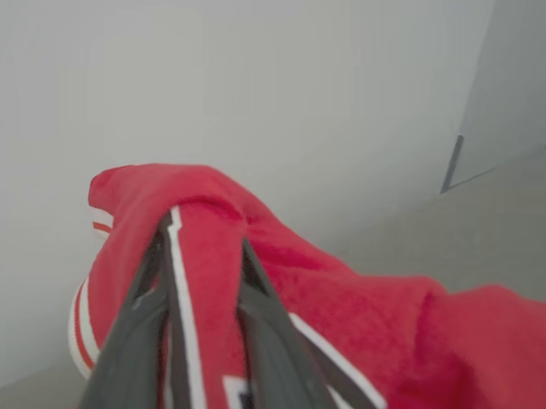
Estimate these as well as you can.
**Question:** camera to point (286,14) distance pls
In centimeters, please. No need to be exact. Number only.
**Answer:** 42

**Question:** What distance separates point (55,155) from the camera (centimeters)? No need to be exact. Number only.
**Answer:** 37

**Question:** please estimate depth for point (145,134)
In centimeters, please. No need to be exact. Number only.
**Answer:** 41

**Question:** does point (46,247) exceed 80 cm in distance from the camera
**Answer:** no

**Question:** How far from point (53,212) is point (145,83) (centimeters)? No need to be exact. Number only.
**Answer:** 19

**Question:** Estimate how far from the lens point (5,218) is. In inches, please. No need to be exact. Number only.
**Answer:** 15

